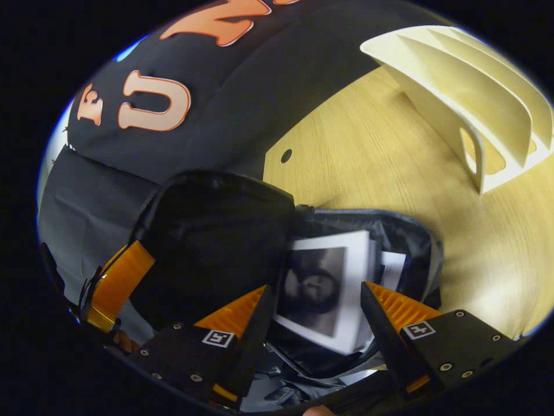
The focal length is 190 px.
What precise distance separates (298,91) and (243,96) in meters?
0.18

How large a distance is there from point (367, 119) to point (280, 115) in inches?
13.06

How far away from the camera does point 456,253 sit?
13.7 centimetres

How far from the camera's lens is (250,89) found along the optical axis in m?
0.47

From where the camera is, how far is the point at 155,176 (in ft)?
2.39

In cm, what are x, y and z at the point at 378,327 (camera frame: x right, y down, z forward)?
(5.6, 8.0, 7.5)

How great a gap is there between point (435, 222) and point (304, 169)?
0.36 m

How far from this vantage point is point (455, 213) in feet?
0.50

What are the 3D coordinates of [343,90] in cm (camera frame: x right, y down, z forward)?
(19.4, -43.8, 46.0)

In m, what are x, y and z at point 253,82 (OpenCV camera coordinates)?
(-0.093, -0.427, 0.441)

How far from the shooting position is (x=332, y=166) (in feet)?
1.30

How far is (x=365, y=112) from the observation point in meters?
0.35

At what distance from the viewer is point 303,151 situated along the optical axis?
526 mm

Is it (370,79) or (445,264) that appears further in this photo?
(370,79)

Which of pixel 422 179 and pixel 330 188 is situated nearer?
pixel 422 179

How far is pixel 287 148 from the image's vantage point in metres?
0.62

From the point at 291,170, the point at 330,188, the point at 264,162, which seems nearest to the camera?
the point at 330,188

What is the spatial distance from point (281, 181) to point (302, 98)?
0.33 meters

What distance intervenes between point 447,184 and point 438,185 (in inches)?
0.56

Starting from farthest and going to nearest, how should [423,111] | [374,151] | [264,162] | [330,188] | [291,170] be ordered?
[264,162] > [291,170] > [330,188] > [374,151] > [423,111]

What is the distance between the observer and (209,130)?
0.58 meters

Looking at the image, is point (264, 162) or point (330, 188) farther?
point (264, 162)

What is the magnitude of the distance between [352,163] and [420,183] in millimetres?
158
